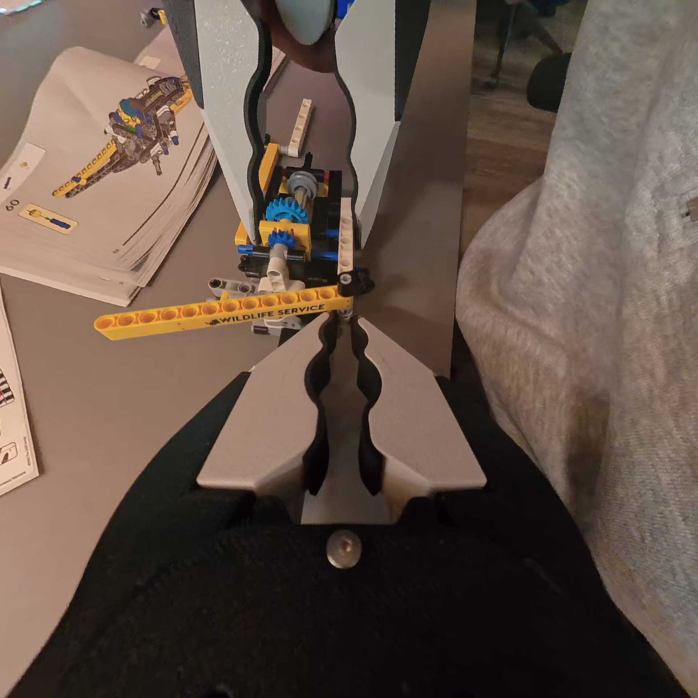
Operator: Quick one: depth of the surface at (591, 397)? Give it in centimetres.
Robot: 13.0 centimetres.
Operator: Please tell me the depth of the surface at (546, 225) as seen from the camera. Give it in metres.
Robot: 0.161 metres.
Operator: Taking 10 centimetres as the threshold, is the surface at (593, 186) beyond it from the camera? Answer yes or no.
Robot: Yes.
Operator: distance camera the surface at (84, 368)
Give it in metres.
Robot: 0.167 metres.
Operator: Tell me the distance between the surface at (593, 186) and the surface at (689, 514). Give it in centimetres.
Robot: 14.8 centimetres.
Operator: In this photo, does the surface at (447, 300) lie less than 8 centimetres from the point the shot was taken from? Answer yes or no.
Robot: No.
